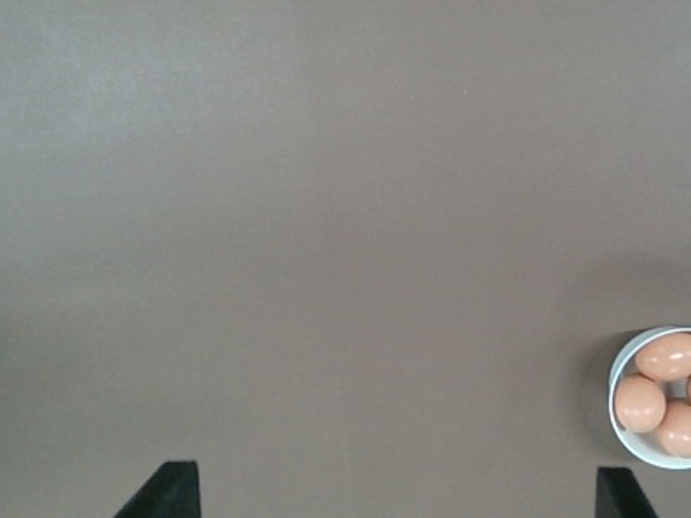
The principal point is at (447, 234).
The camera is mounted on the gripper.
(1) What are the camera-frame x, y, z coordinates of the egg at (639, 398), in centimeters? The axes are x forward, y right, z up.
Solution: [53.0, 15.1, -12.9]
